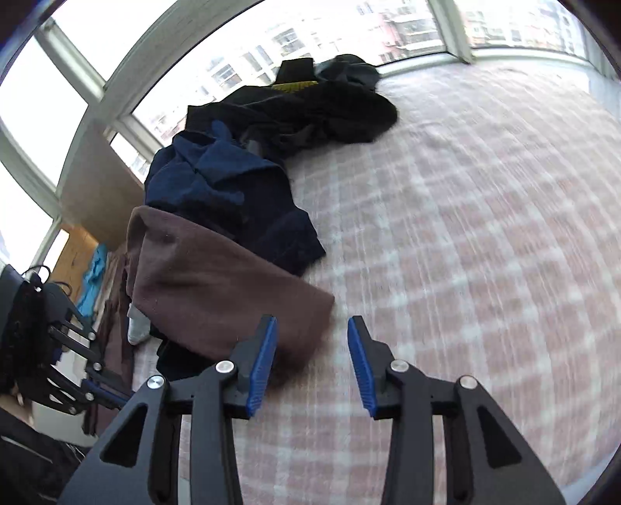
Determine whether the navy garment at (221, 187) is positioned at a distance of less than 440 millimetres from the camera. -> Yep.
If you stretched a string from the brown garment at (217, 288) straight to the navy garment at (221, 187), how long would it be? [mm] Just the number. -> 94
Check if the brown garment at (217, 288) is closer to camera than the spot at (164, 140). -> Yep.
